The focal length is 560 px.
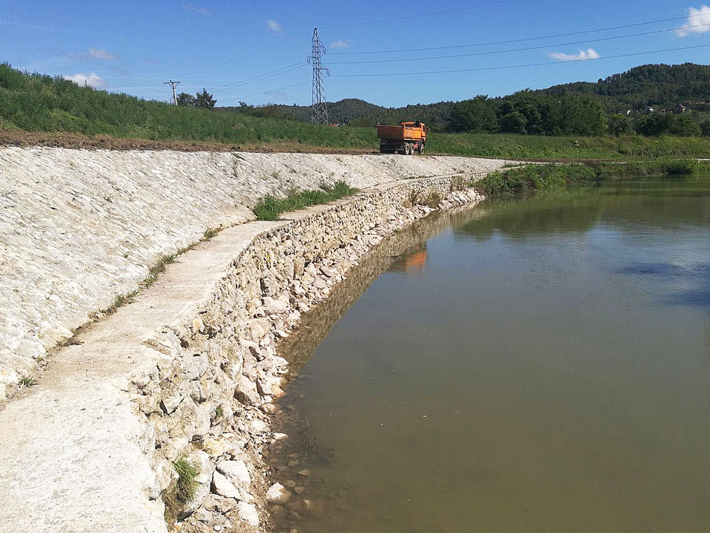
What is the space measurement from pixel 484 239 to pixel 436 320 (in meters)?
10.4

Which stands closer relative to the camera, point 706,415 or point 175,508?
point 175,508

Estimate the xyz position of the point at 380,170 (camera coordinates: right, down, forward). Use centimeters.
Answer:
(132, -488, 2869)

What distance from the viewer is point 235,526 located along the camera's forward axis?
4863 millimetres

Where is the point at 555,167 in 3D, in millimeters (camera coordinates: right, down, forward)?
(14918, -7370, 41969)

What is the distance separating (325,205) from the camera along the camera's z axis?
57.8ft

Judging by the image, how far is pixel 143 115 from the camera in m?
24.4

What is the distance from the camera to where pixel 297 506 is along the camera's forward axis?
562cm

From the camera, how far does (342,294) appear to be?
528 inches

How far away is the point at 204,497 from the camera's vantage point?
4785 mm

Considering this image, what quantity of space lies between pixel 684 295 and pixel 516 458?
8376 mm

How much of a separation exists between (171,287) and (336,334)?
3842mm

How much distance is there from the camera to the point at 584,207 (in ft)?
96.8

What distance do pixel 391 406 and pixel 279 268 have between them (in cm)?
538

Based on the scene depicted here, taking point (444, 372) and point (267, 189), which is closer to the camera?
point (444, 372)

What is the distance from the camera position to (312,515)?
18.1 ft

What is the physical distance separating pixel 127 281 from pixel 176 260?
1.63 metres

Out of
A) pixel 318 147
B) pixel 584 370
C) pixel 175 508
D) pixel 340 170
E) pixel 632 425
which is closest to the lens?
pixel 175 508

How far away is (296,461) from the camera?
6.38 meters

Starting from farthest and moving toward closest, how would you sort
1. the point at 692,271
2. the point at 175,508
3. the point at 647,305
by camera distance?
the point at 692,271 → the point at 647,305 → the point at 175,508

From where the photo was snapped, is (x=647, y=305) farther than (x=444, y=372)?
Yes

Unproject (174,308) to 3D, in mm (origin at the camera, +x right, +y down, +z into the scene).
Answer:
(-2143, 504, 6691)

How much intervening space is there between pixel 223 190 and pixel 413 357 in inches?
313
